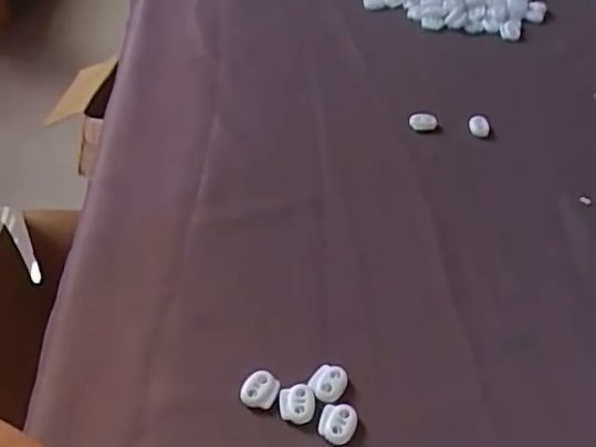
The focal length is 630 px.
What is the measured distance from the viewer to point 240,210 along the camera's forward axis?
458 millimetres

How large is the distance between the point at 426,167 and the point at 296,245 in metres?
0.14

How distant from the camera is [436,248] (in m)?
0.43

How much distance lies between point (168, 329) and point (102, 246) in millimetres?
93

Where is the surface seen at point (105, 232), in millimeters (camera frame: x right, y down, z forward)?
(-137, 7, 451)

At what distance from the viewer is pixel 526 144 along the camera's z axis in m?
0.53

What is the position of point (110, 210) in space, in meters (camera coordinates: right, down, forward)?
(-0.137, -0.009, 0.460)

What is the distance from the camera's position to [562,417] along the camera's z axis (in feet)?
1.15

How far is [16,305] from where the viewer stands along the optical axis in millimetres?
858

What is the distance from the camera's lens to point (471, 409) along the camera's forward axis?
1.163 feet

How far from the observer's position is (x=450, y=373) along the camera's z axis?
37.0cm

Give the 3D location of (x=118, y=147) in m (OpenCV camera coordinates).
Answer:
(-0.149, -0.063, 0.525)

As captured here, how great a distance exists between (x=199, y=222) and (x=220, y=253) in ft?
0.10

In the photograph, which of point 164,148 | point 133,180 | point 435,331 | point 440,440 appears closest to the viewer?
point 440,440

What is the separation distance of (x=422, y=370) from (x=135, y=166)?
0.27 meters

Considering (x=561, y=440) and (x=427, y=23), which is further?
(x=427, y=23)

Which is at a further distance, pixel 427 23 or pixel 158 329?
pixel 427 23

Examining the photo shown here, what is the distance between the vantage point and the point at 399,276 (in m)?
0.42

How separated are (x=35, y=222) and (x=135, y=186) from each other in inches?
14.47

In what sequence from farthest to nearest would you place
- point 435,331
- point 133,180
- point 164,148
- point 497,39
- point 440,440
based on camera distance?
point 497,39
point 164,148
point 133,180
point 435,331
point 440,440

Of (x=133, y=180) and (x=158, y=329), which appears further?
(x=133, y=180)

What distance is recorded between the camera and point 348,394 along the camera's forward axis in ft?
1.16

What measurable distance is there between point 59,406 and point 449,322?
23.2 cm
